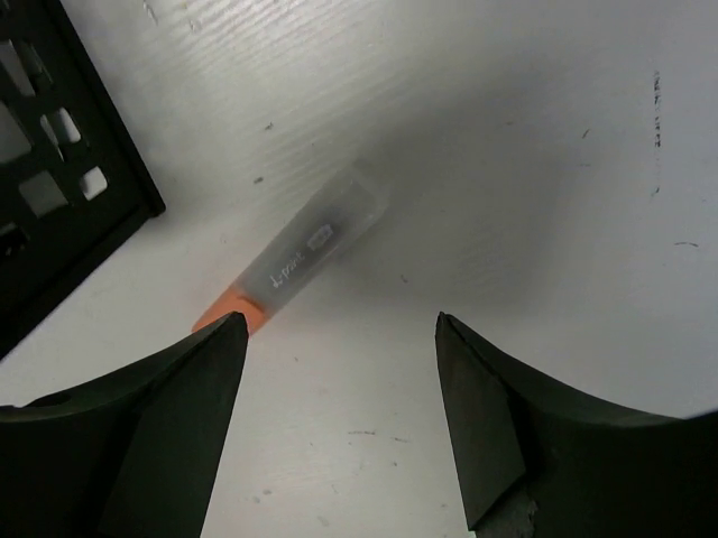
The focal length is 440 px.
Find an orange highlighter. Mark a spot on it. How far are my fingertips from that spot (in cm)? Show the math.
Where the fingertips would meet: pixel (340, 324), depth ≈ 14.9 cm
Orange highlighter: pixel (352, 201), depth ≈ 16.5 cm
Forward = object depth - fingertip depth = 16.5 - 14.9 = 1.6 cm
Right of the fingertips ≈ 0.4 cm
Down from the fingertips ≈ -4.4 cm
Total distance = √(forward² + right² + down²) = √(1.6² + 0.4² + (-4.4)²) = 4.7 cm
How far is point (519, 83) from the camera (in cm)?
14.5
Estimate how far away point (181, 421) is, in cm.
9.7
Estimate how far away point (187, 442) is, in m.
0.101
